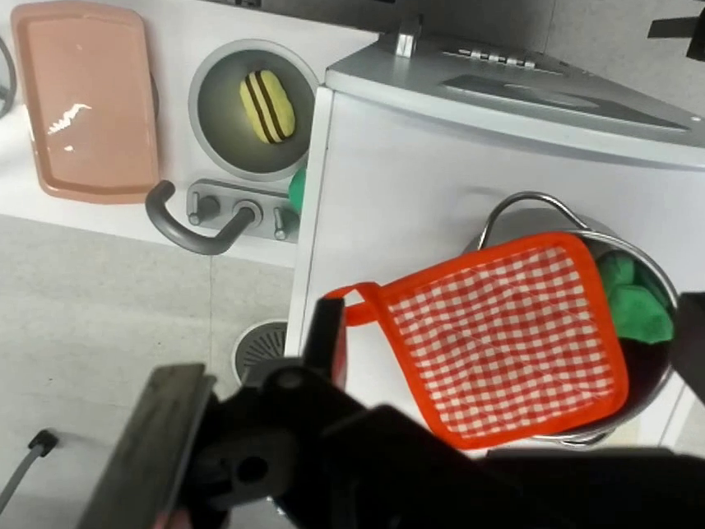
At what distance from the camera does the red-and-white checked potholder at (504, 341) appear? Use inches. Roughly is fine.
12 inches
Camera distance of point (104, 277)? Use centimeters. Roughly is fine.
142 centimeters
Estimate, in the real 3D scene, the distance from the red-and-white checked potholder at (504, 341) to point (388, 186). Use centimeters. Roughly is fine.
11 centimeters
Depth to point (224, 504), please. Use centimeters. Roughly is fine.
12 centimeters
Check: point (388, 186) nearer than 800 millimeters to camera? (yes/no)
yes
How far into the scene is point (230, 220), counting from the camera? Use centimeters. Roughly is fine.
77 centimeters
